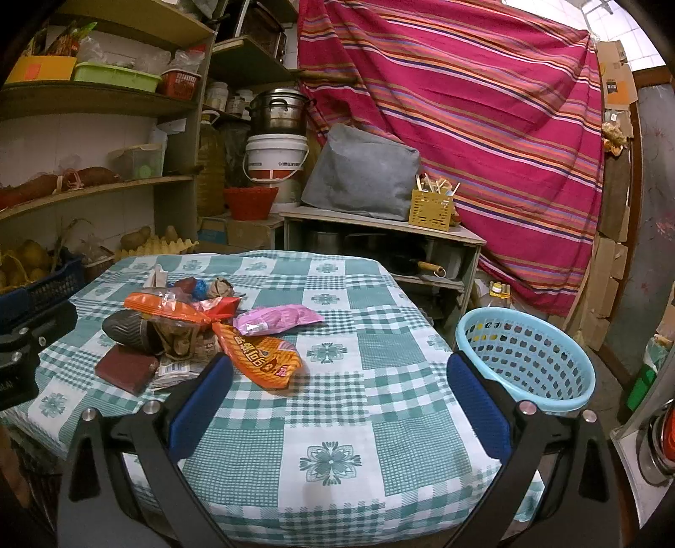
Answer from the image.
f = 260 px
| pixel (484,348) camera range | 42.1 cm |
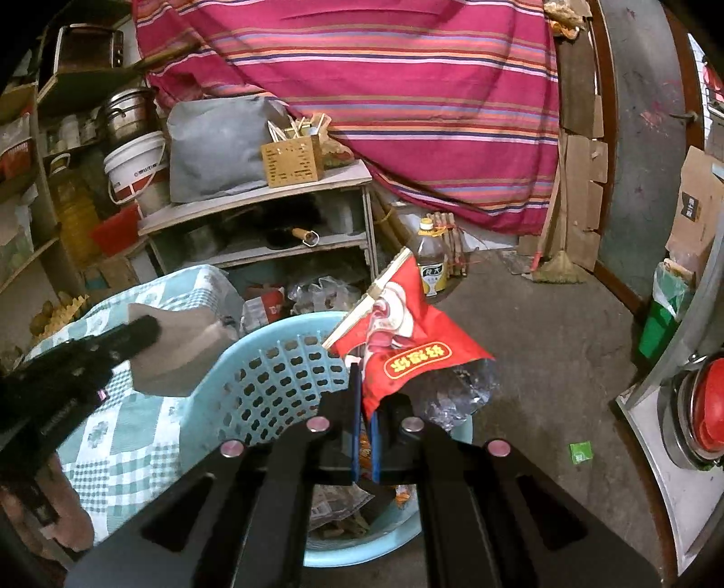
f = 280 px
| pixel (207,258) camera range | 88.3 cm |
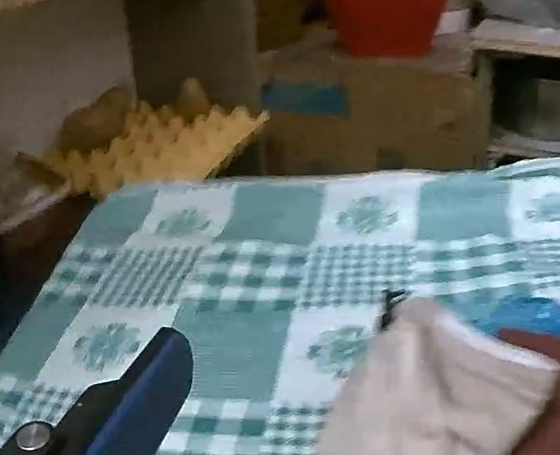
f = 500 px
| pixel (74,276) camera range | 39.0 cm |
